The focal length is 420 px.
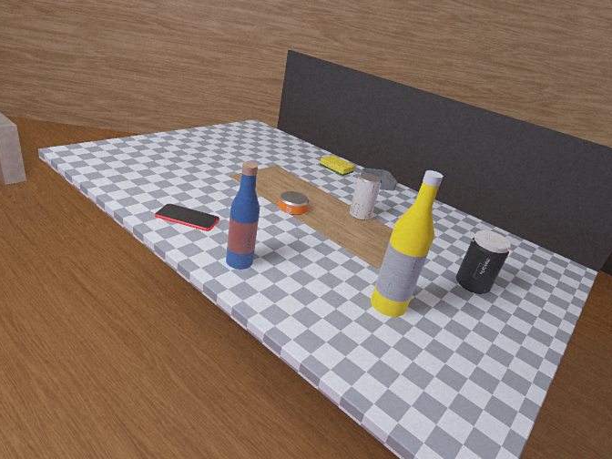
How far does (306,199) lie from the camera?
3.837 ft

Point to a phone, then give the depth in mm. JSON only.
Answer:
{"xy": [188, 217], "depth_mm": 1032}

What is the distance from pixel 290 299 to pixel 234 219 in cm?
19.6

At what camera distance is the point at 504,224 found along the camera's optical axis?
57.52 inches

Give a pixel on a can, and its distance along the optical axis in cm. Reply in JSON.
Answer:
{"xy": [293, 203], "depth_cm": 113.7}

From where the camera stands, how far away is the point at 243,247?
0.872 metres

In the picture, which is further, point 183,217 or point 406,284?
point 183,217

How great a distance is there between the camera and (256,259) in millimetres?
944

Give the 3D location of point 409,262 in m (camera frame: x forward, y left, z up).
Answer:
(0.785, -0.194, -0.062)

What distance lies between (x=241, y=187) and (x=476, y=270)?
557 millimetres

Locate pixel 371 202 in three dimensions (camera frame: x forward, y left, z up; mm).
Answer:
(1167, -181, 75)

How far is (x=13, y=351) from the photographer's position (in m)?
1.628

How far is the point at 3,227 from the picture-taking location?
7.532 feet

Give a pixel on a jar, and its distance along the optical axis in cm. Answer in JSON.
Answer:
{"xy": [483, 261], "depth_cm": 93.3}

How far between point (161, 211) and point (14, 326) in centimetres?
120.1

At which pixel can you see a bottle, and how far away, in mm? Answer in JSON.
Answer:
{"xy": [407, 251], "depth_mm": 776}

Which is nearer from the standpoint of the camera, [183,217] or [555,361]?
[555,361]

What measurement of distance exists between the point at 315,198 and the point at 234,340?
92.6 centimetres

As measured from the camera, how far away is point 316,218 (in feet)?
3.811

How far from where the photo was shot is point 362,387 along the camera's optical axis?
0.685 metres
